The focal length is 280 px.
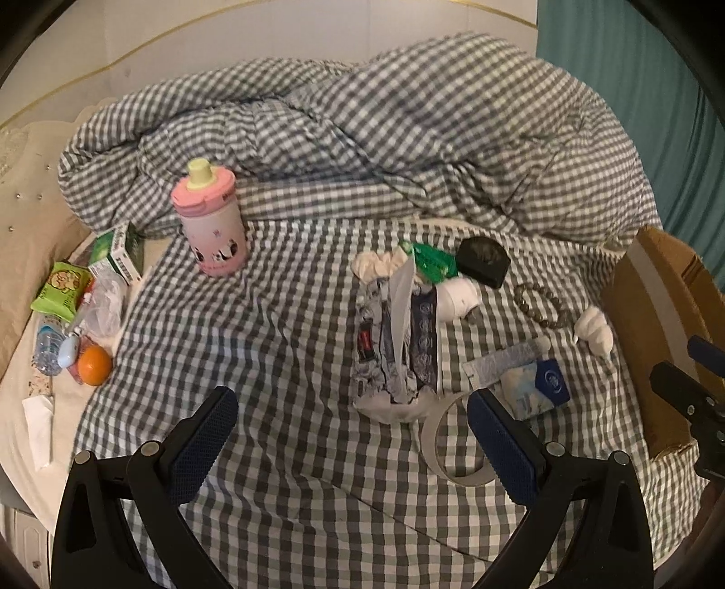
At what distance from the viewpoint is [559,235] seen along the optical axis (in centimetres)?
37.1

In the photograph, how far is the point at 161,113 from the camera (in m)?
0.285

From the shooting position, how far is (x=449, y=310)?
0.277 m

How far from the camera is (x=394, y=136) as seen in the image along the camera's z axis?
0.315 m

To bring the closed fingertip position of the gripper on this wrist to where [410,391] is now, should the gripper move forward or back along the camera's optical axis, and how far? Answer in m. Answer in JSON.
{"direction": "forward", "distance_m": 0.087}

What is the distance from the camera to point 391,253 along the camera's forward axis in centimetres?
31.7

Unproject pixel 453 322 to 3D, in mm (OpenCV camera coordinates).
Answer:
(115, 14, 302)

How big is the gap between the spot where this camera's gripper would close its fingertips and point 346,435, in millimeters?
122

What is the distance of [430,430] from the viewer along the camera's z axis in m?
0.226

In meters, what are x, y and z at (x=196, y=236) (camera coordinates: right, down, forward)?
(-0.193, -0.093, 0.302)

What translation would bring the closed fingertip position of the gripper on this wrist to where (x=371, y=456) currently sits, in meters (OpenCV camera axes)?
(0.017, 0.089, 0.084)

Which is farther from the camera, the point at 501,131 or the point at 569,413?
the point at 501,131

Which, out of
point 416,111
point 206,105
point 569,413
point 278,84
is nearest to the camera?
point 569,413

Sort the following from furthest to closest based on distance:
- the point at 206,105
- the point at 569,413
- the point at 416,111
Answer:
the point at 206,105 > the point at 416,111 > the point at 569,413

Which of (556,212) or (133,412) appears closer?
(133,412)

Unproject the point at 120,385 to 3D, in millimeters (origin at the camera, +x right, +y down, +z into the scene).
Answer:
(-277, 90, 240)

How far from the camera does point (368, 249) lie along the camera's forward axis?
37.0cm

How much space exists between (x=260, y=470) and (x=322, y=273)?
0.779 feet

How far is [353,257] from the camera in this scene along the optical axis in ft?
1.181

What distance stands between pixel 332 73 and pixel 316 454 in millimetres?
620

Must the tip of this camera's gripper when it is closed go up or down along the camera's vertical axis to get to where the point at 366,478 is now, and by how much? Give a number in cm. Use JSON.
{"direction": "down", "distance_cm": 10.5}

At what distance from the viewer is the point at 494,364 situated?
0.849 feet

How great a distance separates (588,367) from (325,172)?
44.2cm

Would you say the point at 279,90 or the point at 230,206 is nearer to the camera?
the point at 230,206

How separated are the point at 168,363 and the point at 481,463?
1.104 feet

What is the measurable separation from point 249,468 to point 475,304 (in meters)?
0.271

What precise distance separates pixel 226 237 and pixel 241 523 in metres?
0.318
